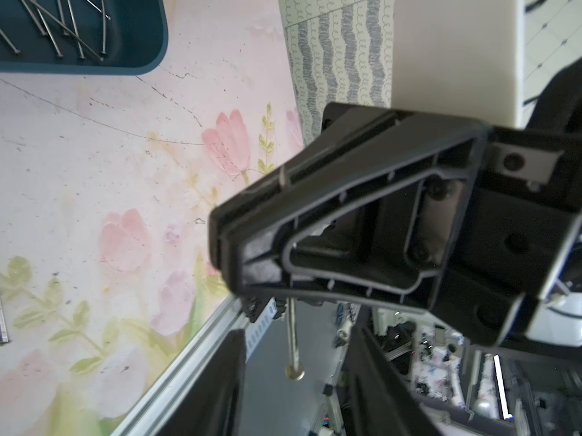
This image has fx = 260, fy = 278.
gripper advance to level with the nail at pixel [4, 36] (cm):
17.4
Vertical TCP aim correction toward the nail at pixel [4, 36] (wrist cam):
up
the nail at pixel [4, 36] left or right of hand:
left
